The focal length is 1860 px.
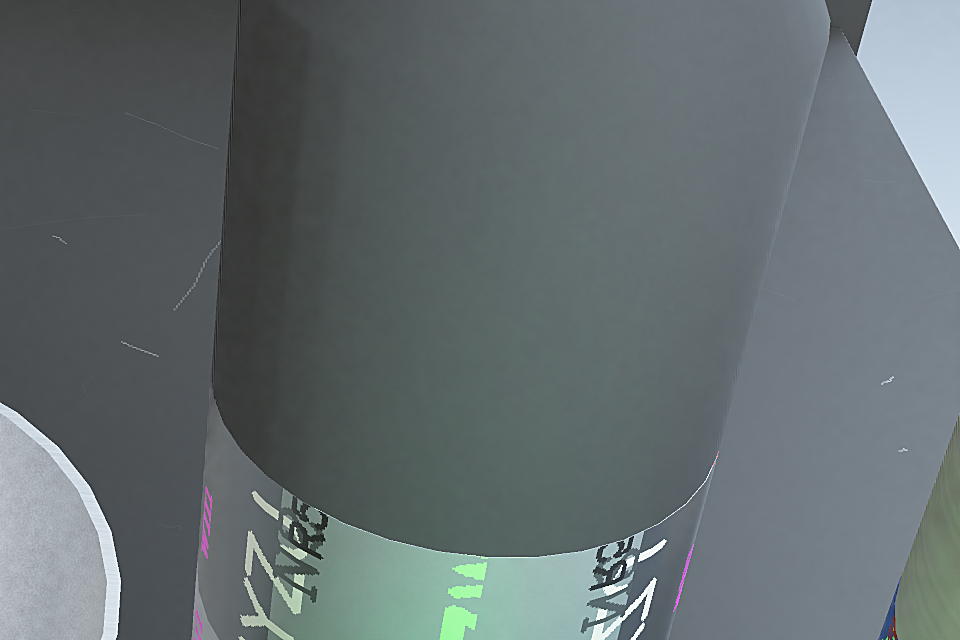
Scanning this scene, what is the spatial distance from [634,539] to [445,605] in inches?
1.25

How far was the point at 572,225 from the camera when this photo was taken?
251 millimetres

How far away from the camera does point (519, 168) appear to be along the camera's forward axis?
9.69 inches

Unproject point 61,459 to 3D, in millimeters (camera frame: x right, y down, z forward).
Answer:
(-99, 33, 440)

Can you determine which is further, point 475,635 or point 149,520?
point 149,520

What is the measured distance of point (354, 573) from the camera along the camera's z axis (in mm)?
290

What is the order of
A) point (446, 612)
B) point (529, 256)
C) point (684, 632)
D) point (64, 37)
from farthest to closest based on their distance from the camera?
point (64, 37)
point (684, 632)
point (446, 612)
point (529, 256)

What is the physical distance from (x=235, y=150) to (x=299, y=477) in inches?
2.02

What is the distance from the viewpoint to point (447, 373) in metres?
0.266

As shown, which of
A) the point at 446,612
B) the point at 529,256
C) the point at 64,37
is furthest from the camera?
the point at 64,37

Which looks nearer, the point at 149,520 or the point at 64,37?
the point at 149,520

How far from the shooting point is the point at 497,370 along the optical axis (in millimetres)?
265

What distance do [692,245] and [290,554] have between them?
84 mm

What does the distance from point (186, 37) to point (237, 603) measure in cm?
47.8

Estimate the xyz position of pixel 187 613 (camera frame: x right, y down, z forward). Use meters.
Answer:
(-0.076, 0.077, 0.484)

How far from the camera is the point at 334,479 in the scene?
0.283 meters

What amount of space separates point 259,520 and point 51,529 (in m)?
0.155

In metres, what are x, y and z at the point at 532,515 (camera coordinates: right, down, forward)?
(0.008, 0.030, 0.281)

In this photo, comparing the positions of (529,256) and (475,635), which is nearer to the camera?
(529,256)

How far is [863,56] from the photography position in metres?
2.355

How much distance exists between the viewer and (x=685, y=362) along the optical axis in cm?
27.6

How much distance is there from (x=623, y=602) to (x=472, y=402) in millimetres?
54

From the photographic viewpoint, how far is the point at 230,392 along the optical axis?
29.7 centimetres
